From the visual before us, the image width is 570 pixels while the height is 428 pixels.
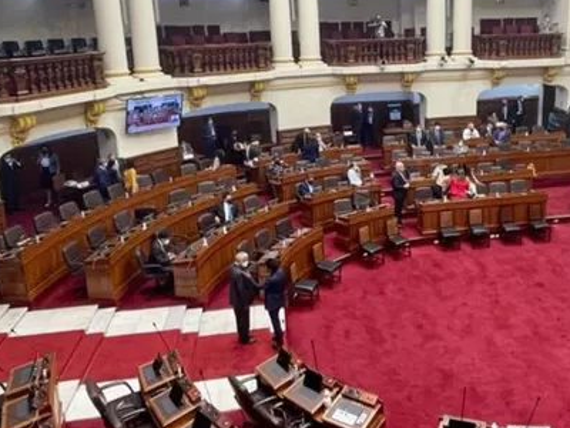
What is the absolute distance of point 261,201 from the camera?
17030mm

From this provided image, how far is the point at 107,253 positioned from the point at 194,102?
29.1ft

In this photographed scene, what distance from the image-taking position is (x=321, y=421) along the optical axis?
800 cm

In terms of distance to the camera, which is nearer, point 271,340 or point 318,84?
point 271,340

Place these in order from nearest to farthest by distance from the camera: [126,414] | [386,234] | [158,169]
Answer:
[126,414] → [386,234] → [158,169]

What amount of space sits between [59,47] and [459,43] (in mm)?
13008

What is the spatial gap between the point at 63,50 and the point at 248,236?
913 cm

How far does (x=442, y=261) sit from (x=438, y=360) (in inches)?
182

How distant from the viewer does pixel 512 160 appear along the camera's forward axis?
67.1 ft

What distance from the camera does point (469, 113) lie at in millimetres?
25188

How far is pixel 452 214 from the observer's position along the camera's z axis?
16.1m

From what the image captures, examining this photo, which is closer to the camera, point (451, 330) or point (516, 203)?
point (451, 330)

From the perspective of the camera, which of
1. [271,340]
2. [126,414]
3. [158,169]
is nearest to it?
[126,414]

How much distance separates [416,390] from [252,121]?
16990mm

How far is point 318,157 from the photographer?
20.9m

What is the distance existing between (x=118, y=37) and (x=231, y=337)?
1027cm

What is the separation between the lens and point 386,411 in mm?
9461

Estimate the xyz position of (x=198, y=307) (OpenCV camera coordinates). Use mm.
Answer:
(-1539, 1724, 13197)

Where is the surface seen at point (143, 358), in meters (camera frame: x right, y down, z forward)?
(-2.16, 2.25, 11.22)

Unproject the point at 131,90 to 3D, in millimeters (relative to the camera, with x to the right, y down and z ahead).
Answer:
(-3916, -3198, 19175)

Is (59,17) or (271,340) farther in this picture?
(59,17)

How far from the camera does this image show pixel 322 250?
1493 centimetres

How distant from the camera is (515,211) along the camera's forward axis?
16326 mm
